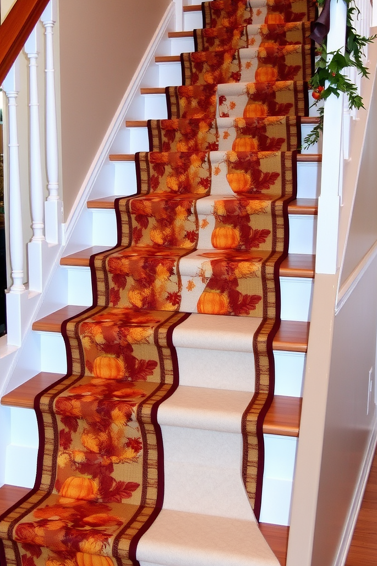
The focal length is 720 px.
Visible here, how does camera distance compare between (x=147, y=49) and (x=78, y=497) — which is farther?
(x=147, y=49)

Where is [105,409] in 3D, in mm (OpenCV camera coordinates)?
(-248, 376, 2130)

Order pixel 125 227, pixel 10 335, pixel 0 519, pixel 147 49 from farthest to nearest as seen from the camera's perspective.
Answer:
pixel 147 49
pixel 125 227
pixel 10 335
pixel 0 519

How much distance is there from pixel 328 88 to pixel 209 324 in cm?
82

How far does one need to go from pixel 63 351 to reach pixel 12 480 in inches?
18.0

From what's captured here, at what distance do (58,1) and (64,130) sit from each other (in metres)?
0.46

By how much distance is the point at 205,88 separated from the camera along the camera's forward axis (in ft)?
11.3

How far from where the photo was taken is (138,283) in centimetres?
261

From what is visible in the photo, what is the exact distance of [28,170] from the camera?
2773 mm

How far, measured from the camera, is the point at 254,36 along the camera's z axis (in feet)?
12.2

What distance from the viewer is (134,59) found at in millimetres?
3478

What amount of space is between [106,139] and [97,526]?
1.75 meters

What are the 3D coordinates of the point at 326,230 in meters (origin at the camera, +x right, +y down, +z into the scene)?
(0.40, -0.15, 2.12)

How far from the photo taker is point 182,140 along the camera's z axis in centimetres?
328

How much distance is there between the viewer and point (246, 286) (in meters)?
2.48

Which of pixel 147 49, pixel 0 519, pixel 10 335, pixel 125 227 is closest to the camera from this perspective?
pixel 0 519

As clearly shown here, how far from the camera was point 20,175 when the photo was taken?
266 cm

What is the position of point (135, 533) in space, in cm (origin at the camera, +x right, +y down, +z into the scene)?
(-14, 67, 191)

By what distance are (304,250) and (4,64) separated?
4.03ft

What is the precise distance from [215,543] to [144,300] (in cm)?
99

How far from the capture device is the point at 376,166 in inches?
125

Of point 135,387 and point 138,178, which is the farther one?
point 138,178

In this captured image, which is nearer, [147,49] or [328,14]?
[328,14]
